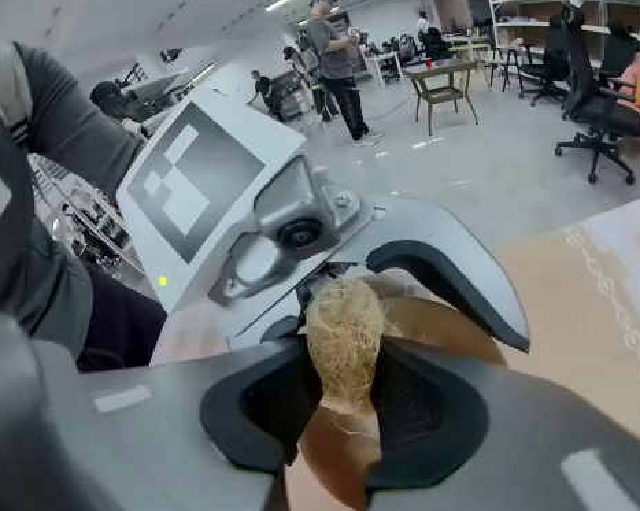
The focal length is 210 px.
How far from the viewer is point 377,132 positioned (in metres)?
2.318

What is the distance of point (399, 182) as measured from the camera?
1550 millimetres

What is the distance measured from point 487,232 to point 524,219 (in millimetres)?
259

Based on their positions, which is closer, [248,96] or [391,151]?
[391,151]

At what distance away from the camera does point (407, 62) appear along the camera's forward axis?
3691 millimetres

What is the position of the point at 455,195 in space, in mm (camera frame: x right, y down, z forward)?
(934, -411, 1202)

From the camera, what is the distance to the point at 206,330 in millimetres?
278

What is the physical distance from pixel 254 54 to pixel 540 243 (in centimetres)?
675.9

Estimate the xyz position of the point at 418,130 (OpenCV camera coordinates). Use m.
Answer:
(1.091, -1.414, 1.918)

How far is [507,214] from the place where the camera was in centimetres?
92.4

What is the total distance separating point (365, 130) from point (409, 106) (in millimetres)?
928

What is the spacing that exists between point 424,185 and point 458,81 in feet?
8.346

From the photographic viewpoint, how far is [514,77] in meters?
1.718

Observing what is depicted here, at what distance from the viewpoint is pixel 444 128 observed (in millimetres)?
1736

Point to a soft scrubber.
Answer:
(340, 333)

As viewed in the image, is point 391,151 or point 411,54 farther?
point 411,54

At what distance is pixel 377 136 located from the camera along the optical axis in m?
2.252

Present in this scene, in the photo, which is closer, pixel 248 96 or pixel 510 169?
pixel 510 169
